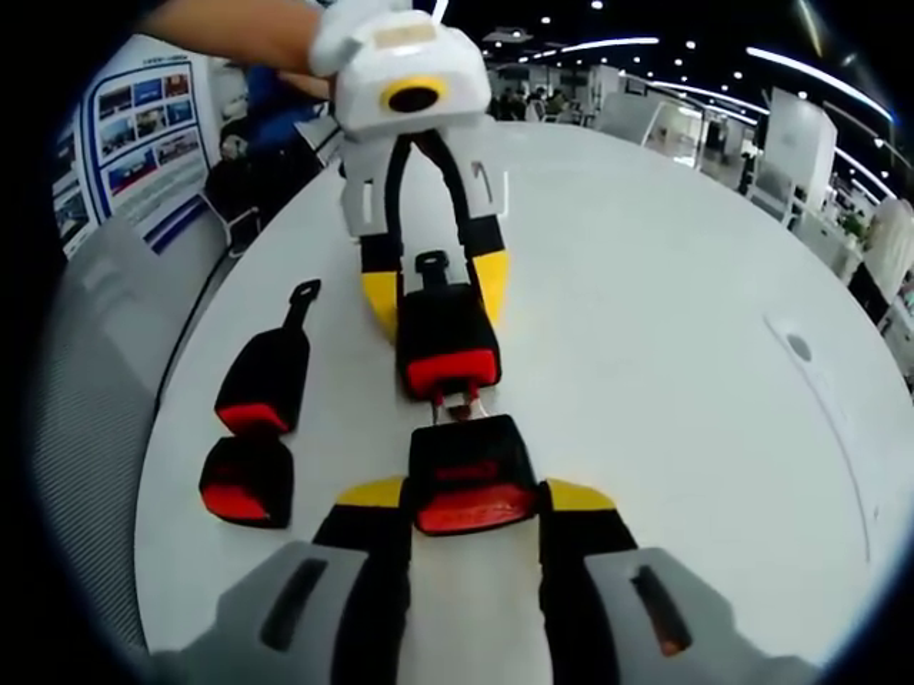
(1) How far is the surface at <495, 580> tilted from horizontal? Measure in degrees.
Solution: 0 degrees
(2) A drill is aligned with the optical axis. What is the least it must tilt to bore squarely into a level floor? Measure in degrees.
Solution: 44 degrees
